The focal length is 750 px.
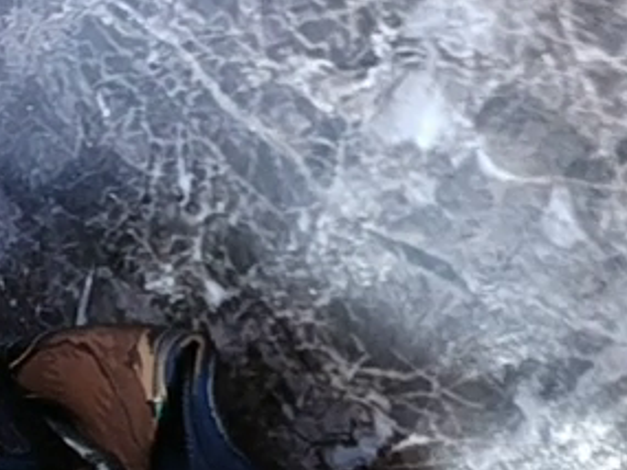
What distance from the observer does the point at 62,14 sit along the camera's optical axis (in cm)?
15.9

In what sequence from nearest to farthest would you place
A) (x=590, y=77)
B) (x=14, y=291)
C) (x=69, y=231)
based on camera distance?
1. (x=590, y=77)
2. (x=69, y=231)
3. (x=14, y=291)

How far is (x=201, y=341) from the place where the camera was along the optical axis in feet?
0.434

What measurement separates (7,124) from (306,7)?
0.355 feet

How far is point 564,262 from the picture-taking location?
0.085 m

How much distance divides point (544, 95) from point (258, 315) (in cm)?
6.0

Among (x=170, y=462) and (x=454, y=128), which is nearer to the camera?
(x=454, y=128)

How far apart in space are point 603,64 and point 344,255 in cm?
4.6

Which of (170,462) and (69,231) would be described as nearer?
(170,462)

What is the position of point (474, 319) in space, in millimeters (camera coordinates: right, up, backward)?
(21, -11, -95)

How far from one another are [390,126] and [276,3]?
0.096 ft

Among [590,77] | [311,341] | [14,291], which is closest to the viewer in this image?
[590,77]

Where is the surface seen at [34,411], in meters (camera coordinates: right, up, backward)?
(-0.062, -0.040, -0.158)

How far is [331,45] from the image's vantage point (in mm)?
107

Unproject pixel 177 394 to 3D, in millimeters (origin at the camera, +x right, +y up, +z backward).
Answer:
(-24, -29, -131)

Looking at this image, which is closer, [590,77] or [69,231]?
[590,77]

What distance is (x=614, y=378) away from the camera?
0.082 metres

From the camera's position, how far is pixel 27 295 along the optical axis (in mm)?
183

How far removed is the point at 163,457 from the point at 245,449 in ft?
0.053

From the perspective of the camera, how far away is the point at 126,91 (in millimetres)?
144

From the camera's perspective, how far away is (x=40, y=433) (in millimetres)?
152

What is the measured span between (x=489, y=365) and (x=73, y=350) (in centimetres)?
9.3

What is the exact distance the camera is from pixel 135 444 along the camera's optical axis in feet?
0.458
